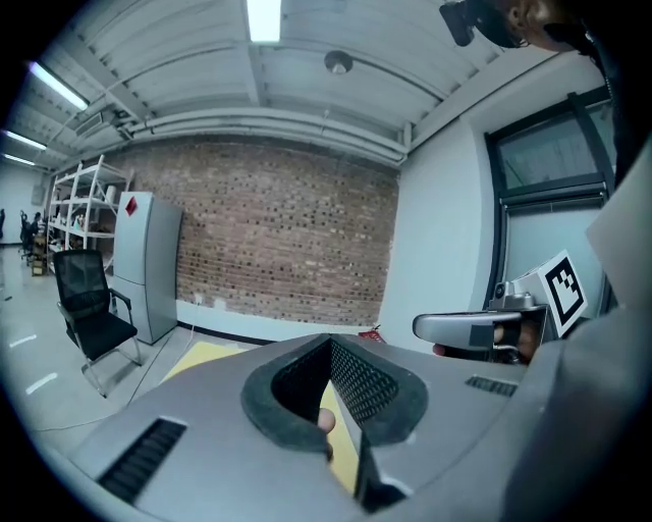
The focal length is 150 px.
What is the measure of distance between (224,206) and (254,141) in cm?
86.6

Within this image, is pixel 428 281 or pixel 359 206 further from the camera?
pixel 359 206

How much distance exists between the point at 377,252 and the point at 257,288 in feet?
4.855

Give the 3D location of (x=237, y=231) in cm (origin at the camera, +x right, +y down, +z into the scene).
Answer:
(-98.2, -30.1, 152.8)

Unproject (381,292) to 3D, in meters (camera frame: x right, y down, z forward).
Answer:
(0.691, 0.422, 1.910)

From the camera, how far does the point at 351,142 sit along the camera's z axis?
4.657ft

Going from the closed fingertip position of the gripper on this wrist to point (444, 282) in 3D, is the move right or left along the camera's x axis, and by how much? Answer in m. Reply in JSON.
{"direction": "right", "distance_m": 0.927}

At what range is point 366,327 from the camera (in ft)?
6.278

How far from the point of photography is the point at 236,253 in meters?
1.544

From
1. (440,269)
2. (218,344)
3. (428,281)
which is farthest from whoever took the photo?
(218,344)

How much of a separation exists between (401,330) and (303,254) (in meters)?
1.353

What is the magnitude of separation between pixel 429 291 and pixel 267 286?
162.7 centimetres

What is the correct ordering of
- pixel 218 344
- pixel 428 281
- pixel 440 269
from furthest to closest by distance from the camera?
pixel 218 344 > pixel 428 281 > pixel 440 269

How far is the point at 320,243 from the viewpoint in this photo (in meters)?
1.716

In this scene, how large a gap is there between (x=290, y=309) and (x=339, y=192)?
1478 millimetres

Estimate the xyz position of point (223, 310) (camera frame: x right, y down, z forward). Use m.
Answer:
(-1.215, 0.594, 1.548)

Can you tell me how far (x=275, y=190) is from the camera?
157.4 cm

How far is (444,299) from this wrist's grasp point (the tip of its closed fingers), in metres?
1.320

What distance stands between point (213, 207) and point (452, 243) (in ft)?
7.734

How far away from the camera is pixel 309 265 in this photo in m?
1.710

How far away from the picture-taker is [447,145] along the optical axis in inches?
40.93

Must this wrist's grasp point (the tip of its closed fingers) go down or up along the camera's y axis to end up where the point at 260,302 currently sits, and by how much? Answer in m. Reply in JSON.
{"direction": "down", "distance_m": 0.432}

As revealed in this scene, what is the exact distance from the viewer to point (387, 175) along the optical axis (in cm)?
181.9

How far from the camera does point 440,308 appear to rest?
105.0 cm

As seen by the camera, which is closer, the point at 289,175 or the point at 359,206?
the point at 289,175

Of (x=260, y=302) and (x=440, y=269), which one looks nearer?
(x=440, y=269)

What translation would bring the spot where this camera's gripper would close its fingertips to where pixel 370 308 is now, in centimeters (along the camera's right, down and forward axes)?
(53.6, 57.8, 178.9)
